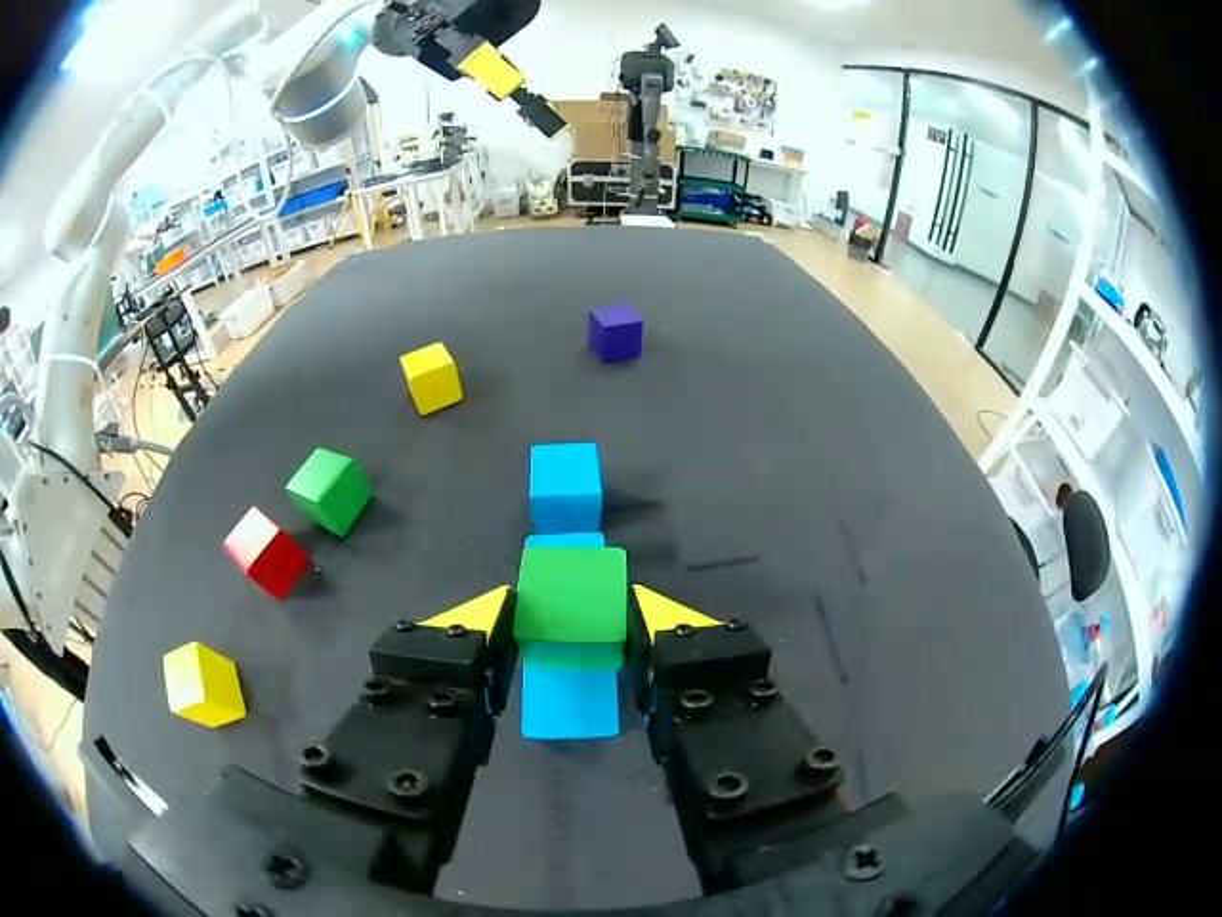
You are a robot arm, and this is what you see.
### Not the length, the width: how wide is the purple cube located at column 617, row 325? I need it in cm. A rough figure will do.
4 cm

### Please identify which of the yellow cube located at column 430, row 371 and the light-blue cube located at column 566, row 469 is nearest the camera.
the light-blue cube

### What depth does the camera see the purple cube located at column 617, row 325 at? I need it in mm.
263 mm

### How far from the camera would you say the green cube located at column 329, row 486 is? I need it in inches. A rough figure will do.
7 in

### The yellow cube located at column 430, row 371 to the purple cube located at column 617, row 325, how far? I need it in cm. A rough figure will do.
13 cm

